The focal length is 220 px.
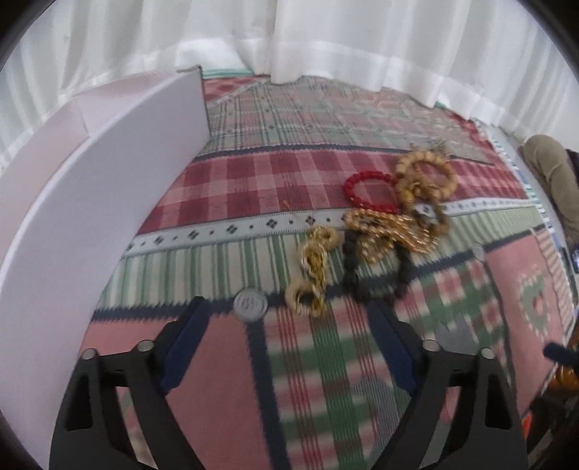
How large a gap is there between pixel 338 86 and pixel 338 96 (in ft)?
0.182

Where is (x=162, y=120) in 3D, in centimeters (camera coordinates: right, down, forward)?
(-10.8, -10.3, 15.1)

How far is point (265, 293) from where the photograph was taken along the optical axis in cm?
15.3

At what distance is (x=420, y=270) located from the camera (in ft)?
0.554

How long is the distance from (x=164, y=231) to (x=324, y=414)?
0.620 feet

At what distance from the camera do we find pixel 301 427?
0.348ft

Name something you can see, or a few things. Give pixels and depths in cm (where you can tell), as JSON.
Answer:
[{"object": "gold bead strand", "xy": [384, 231]}, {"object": "wooden bead bracelet", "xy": [427, 177]}, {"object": "red bracelet", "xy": [366, 192]}, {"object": "patchwork cloth", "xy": [224, 188], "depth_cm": 20.1}, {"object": "white open box", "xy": [109, 203], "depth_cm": 12.9}, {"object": "black bead bracelet", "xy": [362, 268]}]

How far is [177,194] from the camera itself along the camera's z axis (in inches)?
7.67

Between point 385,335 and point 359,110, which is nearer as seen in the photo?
point 385,335

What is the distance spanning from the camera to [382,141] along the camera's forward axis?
0.266 meters

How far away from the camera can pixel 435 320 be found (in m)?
0.146

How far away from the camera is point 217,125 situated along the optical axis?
259 mm

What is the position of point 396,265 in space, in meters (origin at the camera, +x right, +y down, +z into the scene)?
(0.092, 0.022, 0.172)

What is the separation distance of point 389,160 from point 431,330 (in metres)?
0.201

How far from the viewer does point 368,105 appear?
0.325 metres

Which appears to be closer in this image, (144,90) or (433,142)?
(144,90)

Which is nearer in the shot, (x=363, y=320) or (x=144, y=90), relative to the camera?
(x=363, y=320)

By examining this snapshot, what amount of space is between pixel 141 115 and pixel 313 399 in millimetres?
239
